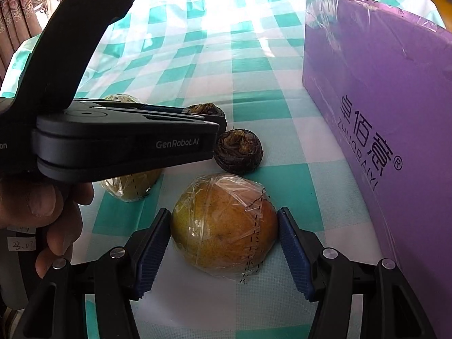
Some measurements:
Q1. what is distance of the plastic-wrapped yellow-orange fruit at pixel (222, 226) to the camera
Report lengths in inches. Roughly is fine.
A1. 4 inches

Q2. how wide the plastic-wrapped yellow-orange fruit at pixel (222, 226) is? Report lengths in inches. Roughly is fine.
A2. 2 inches

